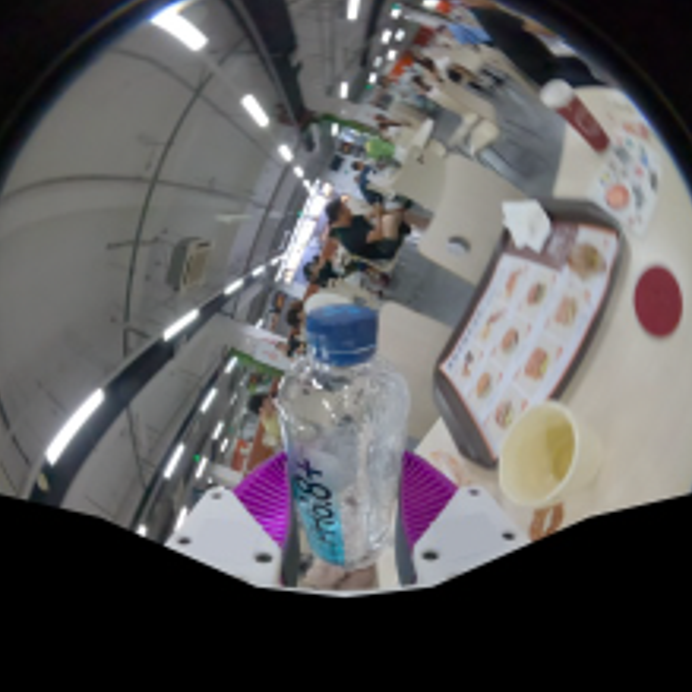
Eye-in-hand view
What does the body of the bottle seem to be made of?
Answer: Clear plastic
Distance, the ceiling located at (150, 216) to the pale yellow cup located at (541, 453) (feet)?
Answer: Approximately 14.2 feet
What's nearer the camera in this picture, the printed menu sheet located at (522, 327) or the surface at (358, 276)?
Answer: The printed menu sheet located at (522, 327)
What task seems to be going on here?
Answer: A gripper seems to be picking up or moving a bottle at a restaurant table.
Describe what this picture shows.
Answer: A fisheye view of a busy eating area shows a gripper with purple ridged fingers around a clear bottle, beside a table with a tray, a pale cup and printed sheets.
How far away from the viewer does the ceiling located at (150, 216) sit (feet)?
Answer: Approximately 9.0 feet
